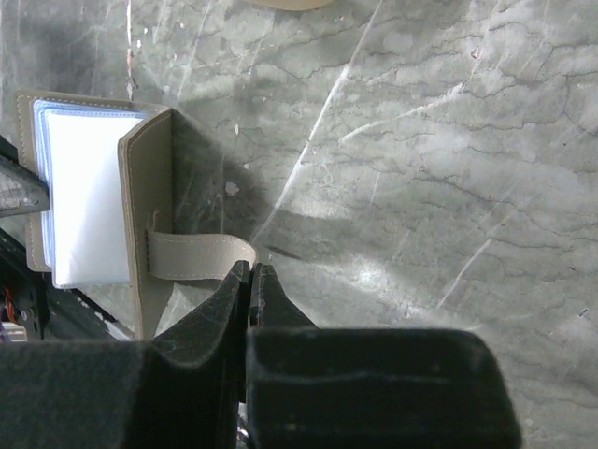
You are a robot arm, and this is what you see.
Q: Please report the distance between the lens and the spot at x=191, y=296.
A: About 238 millimeters
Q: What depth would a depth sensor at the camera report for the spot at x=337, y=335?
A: About 35 millimeters
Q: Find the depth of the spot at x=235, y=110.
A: About 185 millimeters
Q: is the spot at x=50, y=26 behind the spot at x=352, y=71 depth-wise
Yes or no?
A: Yes
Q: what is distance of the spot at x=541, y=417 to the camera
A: About 141 millimeters
